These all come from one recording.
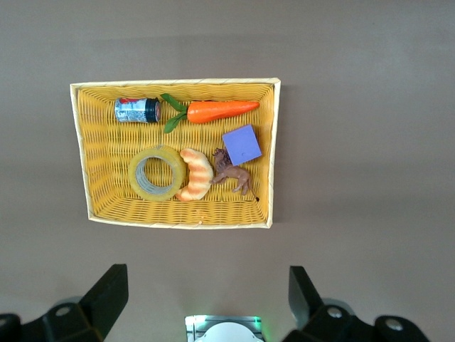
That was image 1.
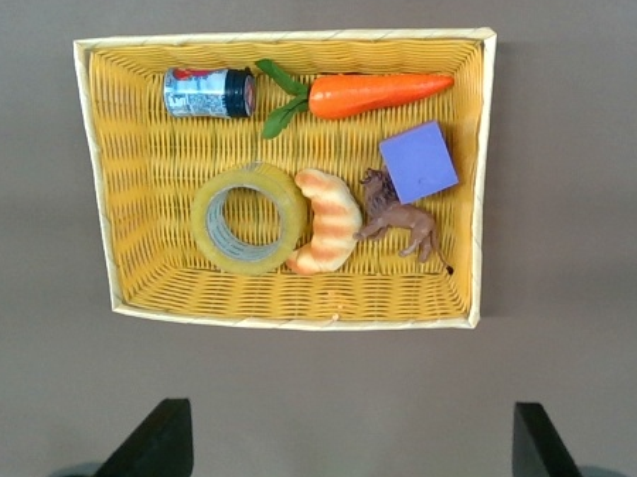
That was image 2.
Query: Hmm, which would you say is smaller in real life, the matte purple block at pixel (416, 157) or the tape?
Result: matte purple block
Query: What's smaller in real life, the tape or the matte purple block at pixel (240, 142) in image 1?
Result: matte purple block
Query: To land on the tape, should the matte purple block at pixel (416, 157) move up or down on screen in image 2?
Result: down
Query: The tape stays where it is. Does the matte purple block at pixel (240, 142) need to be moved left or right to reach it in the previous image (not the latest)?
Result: left
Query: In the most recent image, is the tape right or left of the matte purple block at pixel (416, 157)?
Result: left
